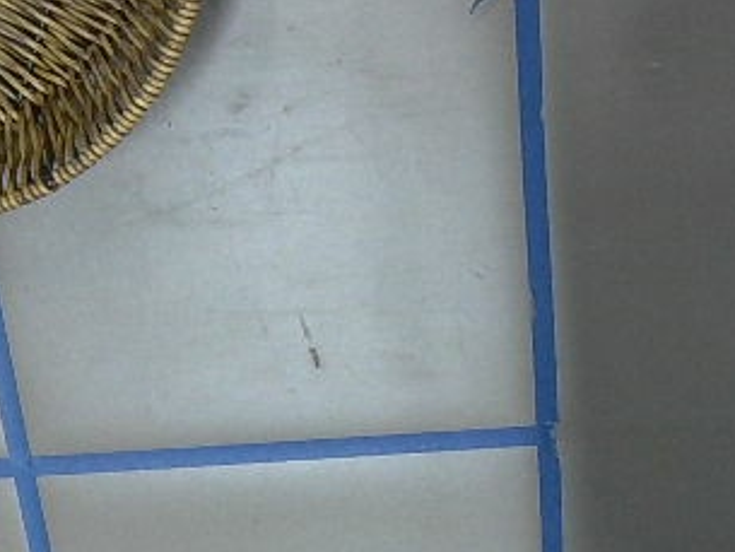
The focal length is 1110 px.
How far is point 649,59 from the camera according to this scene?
0.44 m

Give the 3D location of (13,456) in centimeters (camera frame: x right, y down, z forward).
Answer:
(-15.7, 8.0, 52.5)

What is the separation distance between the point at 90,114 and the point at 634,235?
22.4 centimetres

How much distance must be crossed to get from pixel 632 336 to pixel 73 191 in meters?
0.24

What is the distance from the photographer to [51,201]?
484mm

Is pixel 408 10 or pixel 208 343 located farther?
pixel 208 343

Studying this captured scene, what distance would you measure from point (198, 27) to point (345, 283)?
0.12m

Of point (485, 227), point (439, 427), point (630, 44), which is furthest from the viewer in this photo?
point (439, 427)

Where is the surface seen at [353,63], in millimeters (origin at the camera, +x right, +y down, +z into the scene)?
(-6, -86, 453)

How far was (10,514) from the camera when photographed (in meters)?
0.53

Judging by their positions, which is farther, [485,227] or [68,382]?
[68,382]

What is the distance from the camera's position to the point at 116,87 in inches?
17.32

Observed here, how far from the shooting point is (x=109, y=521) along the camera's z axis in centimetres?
53.1

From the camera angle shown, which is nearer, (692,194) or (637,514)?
(692,194)

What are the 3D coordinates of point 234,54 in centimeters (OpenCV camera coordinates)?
(-5.3, -8.9, 45.7)

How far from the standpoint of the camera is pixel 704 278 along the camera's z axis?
1.530 feet

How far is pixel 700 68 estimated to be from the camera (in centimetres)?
43.9

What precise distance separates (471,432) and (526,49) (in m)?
0.17

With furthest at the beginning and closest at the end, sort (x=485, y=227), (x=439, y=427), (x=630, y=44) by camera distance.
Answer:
1. (x=439, y=427)
2. (x=485, y=227)
3. (x=630, y=44)

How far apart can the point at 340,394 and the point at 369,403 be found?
13 mm

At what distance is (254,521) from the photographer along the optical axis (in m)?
0.52

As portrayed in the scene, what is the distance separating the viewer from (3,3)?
0.45 m

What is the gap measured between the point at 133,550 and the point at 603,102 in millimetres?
296
